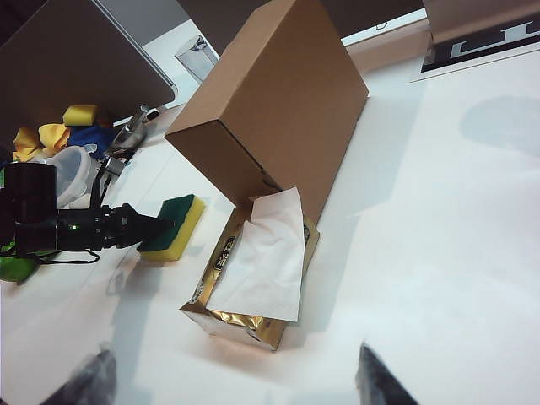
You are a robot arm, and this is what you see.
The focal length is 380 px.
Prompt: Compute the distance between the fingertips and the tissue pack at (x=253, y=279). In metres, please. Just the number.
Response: 0.265

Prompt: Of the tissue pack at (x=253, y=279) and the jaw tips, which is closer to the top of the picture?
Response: the tissue pack at (x=253, y=279)

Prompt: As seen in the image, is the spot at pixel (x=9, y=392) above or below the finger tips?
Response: below

